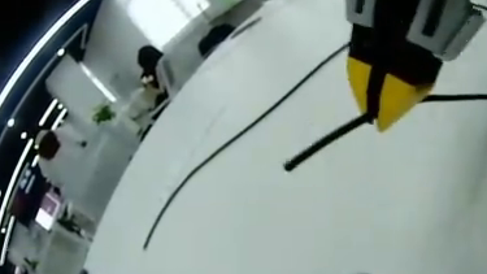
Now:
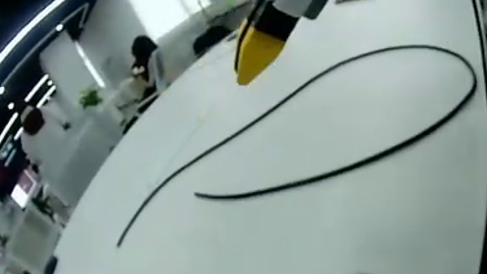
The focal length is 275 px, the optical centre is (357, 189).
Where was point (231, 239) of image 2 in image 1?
[254, 229]
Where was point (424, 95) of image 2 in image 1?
hidden
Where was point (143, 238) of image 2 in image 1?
[168, 239]
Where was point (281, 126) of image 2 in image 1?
[293, 112]
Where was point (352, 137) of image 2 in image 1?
hidden
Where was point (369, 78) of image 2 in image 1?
hidden
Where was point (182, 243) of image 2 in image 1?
[206, 239]
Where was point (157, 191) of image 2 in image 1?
[178, 192]
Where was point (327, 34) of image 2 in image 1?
[331, 17]
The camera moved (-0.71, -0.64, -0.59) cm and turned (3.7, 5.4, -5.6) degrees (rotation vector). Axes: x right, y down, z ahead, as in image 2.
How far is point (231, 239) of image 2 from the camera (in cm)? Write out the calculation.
In image 1: (254, 229)
Lens distortion: too large to triangulate
Depth by eye ≈ 30.3 cm
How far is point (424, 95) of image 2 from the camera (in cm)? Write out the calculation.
In image 1: hidden, so can't triangulate
Depth by eye ≈ 37.1 cm
